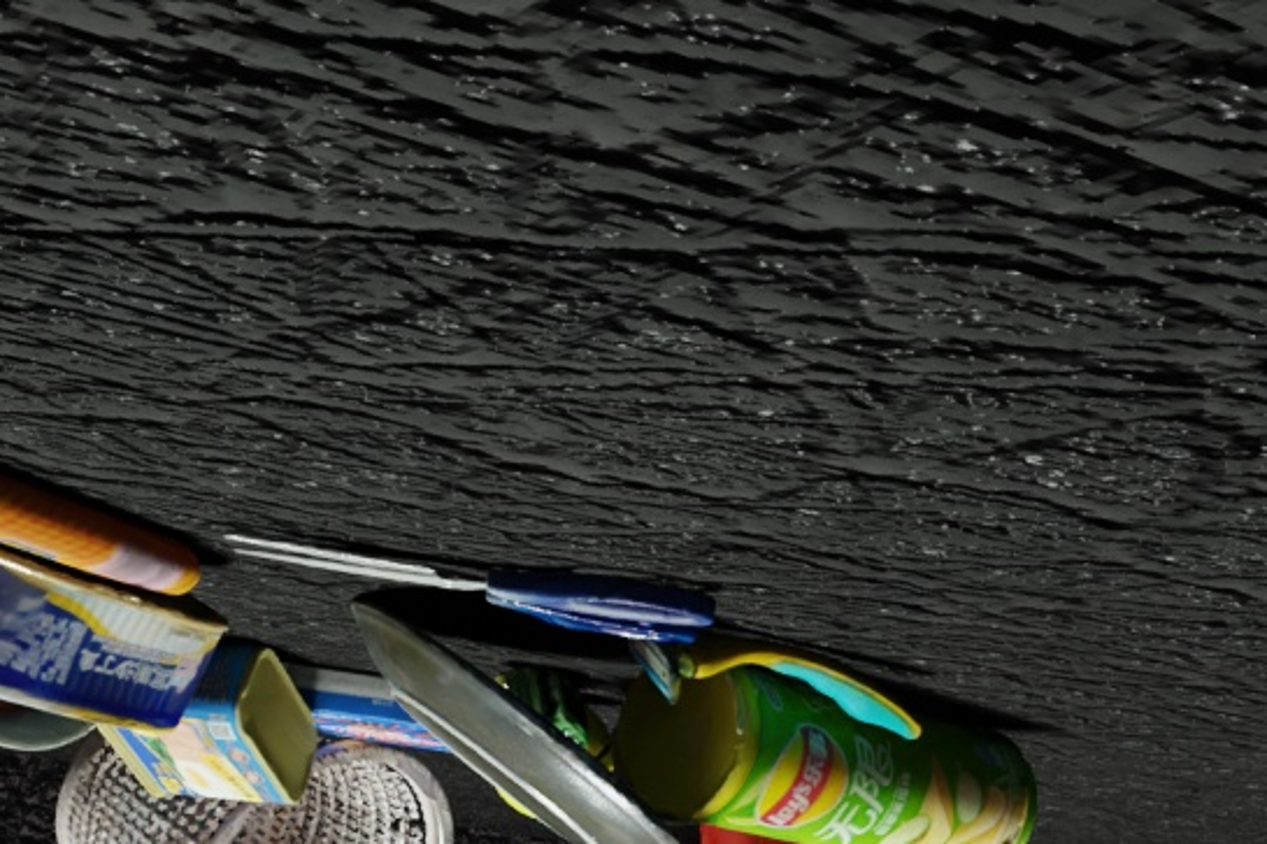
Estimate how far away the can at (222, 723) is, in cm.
111.1
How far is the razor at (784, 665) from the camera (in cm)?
81.3
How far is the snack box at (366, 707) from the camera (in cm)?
121.2
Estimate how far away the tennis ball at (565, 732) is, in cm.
111.6
